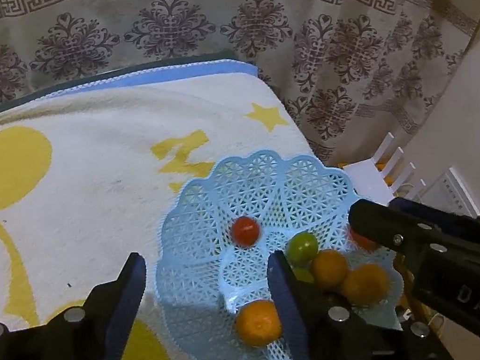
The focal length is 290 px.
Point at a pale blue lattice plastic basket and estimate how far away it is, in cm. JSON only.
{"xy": [275, 185], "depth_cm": 27.6}
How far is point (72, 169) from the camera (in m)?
0.31
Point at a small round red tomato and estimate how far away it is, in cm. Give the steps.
Location: (246, 230)
Edges: (235, 244), (253, 219)
Apparent size = sqrt((253 - 235)**2 + (244 - 219)**2) = 31 px
Actual size ~ 2.9 cm
Distance = focal length * actual size / apparent size = 290 * 2.9 / 31 = 27.1 cm
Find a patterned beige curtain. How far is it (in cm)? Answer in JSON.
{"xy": [163, 30], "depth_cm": 41.2}
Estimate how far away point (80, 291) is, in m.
0.24
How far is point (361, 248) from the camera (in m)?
0.25
